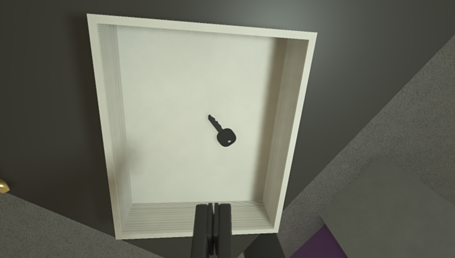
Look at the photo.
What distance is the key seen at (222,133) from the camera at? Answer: 28.3 centimeters
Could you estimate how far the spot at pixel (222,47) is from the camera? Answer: 25.0 centimeters
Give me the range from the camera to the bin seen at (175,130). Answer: 27.7 centimeters
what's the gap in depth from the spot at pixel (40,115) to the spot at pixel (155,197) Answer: 5.3 centimeters
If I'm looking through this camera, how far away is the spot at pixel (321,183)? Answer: 132.2 centimeters
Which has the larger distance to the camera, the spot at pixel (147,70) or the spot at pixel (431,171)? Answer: the spot at pixel (431,171)
